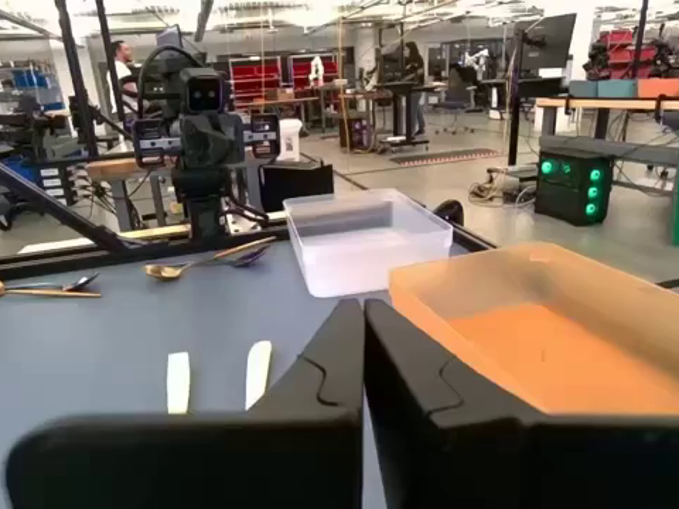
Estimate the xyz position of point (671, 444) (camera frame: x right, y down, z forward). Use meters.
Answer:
(0.025, 0.014, 0.036)

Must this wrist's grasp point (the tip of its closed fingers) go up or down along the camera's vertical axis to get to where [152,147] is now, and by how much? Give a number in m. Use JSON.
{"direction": "up", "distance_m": 0.148}

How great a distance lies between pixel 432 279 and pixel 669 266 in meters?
2.746

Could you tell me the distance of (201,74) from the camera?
55.6cm

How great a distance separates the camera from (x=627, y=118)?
3.606 metres

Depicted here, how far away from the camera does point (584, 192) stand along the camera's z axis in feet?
10.511

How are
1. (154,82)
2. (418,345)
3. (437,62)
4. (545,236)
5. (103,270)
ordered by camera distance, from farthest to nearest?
(437,62)
(545,236)
(103,270)
(154,82)
(418,345)

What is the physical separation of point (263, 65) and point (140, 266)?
4.467 metres

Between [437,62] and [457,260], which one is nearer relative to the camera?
[457,260]

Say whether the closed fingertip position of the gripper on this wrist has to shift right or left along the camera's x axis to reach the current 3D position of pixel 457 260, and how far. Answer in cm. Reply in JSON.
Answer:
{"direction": "right", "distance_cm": 11.2}

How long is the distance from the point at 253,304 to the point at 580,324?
34.3 centimetres

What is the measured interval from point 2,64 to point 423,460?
504.0 centimetres

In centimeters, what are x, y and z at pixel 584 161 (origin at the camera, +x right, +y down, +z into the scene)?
(165.3, -62.6, 317.1)

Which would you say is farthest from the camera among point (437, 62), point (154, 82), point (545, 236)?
point (437, 62)

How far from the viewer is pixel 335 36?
4.837 meters

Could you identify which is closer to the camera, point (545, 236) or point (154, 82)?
point (154, 82)

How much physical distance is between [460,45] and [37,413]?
5.458 metres

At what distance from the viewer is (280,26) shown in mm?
4642

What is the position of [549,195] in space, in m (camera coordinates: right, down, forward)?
(1.557, -0.437, 3.484)

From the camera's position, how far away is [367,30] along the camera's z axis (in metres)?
4.916

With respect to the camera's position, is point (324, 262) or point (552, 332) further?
point (324, 262)

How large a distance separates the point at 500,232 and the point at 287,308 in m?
2.982

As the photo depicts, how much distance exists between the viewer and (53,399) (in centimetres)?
38.2

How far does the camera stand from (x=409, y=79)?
5056 mm

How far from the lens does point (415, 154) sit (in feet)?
16.595

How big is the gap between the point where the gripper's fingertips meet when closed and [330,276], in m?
0.424

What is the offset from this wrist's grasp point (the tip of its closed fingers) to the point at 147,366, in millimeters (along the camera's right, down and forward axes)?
(-186, 88, 315)
